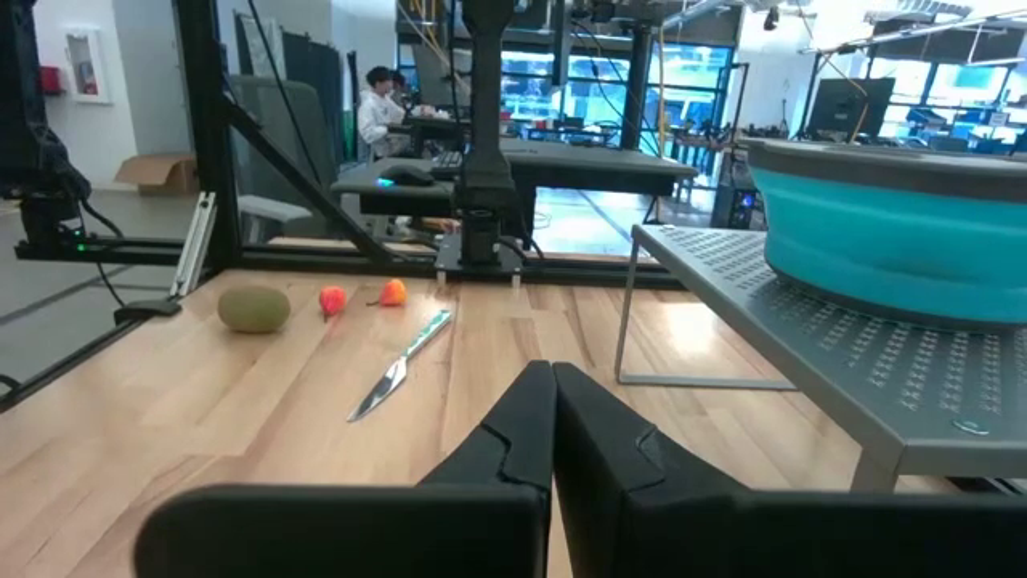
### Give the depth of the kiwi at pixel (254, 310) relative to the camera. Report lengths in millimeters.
Close to 537 millimeters.

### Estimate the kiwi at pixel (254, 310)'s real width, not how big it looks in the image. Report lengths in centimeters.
It measures about 4.9 centimeters.

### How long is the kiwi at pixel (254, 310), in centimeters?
I'd guess 6.9 centimeters.

